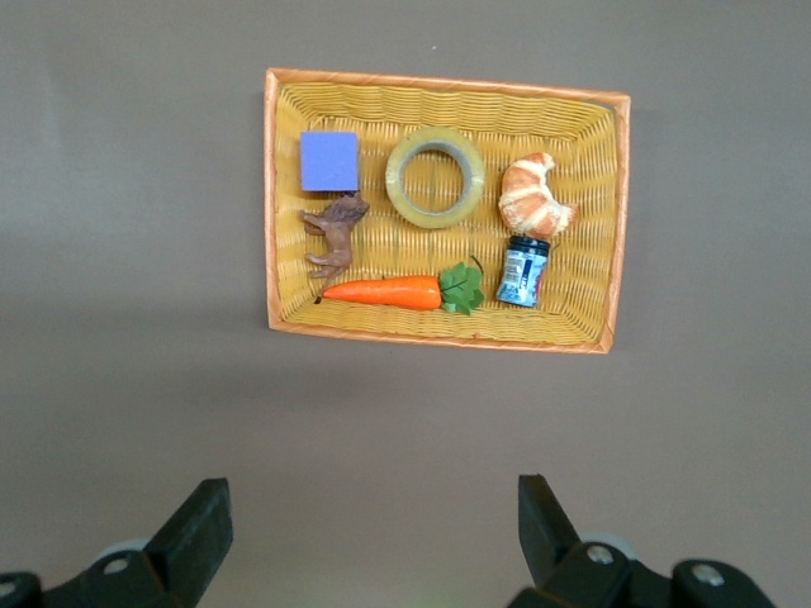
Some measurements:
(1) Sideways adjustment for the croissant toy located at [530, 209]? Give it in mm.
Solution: 152 mm right.
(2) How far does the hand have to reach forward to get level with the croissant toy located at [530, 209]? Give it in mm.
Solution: 405 mm.
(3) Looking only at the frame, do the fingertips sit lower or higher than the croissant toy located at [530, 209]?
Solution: Lower.
